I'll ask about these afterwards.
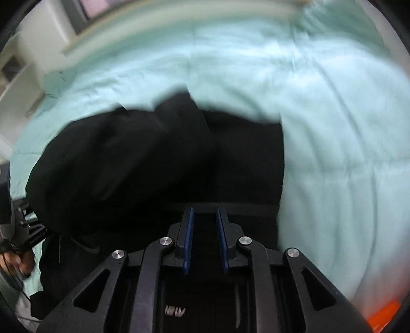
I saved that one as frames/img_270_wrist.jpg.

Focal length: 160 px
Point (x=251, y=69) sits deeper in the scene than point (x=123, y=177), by 190 mm.
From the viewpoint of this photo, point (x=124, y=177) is 116 mm away.
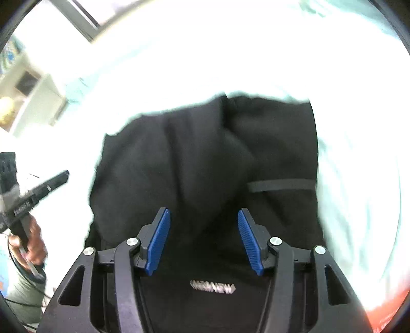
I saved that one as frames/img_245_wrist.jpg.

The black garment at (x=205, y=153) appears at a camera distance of 190 mm.
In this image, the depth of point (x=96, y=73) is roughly 719 mm.
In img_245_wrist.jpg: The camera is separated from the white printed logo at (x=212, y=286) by 190 mm.
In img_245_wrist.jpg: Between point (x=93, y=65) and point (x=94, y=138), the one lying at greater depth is point (x=93, y=65).
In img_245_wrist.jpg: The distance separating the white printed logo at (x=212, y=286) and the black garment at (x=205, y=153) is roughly 193 mm.
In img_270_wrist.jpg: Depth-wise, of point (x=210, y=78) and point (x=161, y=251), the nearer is point (x=161, y=251).
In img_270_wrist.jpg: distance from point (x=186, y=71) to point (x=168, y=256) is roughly 379 mm
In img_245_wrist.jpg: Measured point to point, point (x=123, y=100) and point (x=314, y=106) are 564 mm apart.
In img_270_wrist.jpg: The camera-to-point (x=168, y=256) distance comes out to 73 mm.
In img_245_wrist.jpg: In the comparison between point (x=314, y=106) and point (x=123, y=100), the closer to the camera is point (x=314, y=106).
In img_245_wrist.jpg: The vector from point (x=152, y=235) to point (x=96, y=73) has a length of 1189 mm.
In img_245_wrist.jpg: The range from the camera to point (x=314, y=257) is 59 mm.
